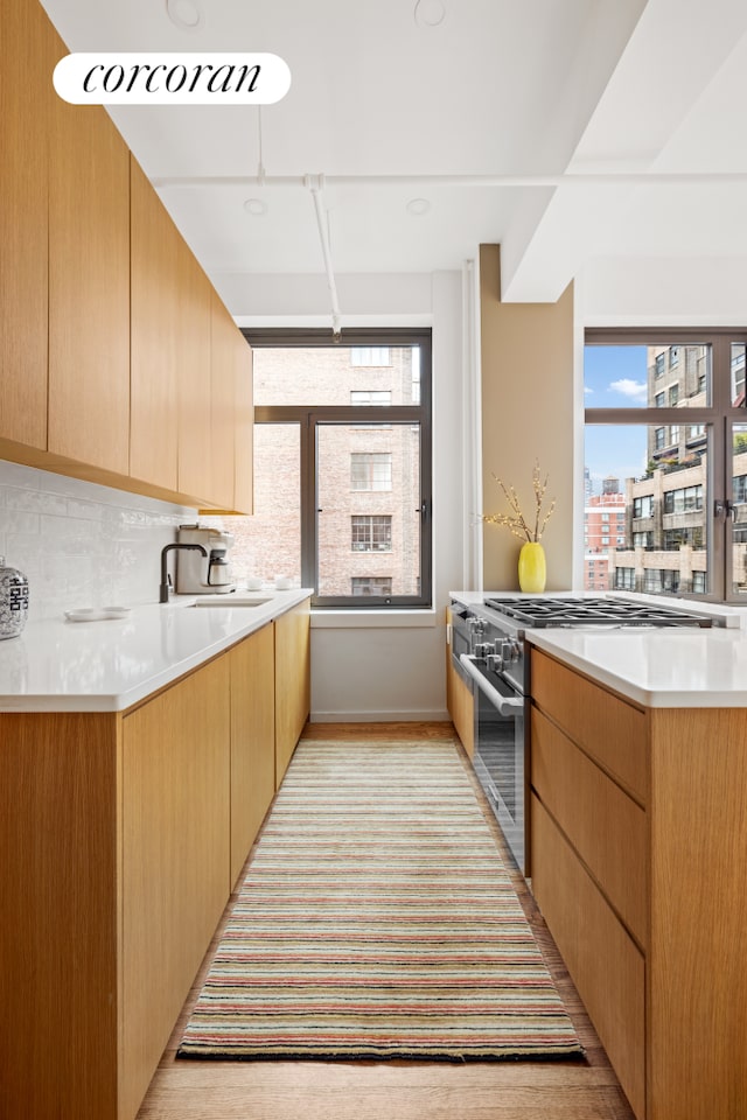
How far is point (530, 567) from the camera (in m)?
3.410
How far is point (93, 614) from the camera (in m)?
1.908
